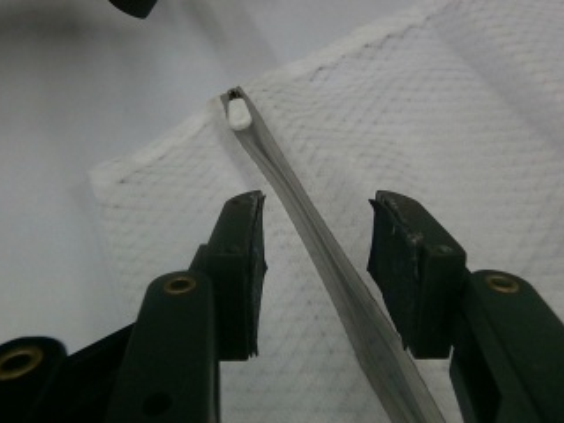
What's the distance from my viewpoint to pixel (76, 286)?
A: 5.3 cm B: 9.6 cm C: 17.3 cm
C: 17.3 cm
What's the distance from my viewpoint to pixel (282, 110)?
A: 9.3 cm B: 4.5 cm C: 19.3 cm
C: 19.3 cm
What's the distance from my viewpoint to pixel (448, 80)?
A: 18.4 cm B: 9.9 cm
A: 18.4 cm
